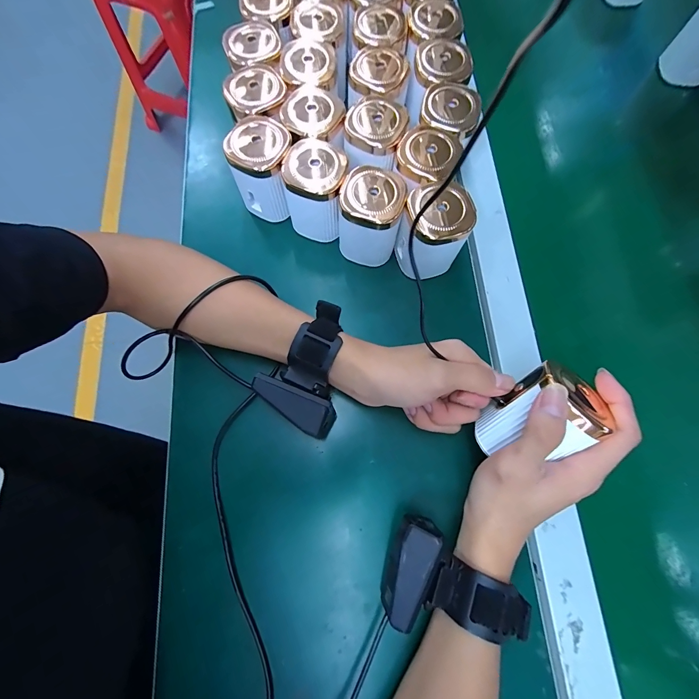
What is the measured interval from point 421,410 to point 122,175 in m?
1.669

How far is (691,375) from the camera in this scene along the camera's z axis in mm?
579

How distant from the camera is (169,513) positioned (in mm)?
289

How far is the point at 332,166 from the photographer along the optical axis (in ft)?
0.961

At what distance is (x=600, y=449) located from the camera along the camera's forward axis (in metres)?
0.216

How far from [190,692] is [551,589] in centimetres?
29.0

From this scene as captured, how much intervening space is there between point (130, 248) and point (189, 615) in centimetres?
30.4

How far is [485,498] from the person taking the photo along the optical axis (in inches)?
9.00

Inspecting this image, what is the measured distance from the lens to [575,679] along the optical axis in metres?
0.245

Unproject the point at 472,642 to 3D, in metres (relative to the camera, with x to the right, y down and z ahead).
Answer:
(0.078, 0.186, 0.211)

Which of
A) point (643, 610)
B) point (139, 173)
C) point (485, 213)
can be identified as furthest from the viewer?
point (139, 173)

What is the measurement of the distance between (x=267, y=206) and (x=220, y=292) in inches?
4.86

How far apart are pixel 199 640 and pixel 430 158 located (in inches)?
17.58

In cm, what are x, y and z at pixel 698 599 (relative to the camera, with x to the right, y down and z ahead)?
(56.2, 40.2, 53.7)

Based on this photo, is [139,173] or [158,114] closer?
[158,114]

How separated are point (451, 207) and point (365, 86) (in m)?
0.160

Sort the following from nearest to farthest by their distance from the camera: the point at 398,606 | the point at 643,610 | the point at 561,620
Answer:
the point at 398,606, the point at 561,620, the point at 643,610

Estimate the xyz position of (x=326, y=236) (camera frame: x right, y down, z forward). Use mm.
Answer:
(-23, -115, 341)

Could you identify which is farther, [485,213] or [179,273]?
[485,213]

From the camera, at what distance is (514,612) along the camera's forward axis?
21.5 cm

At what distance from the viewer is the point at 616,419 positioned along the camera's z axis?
22.0 centimetres

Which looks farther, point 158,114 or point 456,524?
point 158,114

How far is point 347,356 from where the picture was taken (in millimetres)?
253
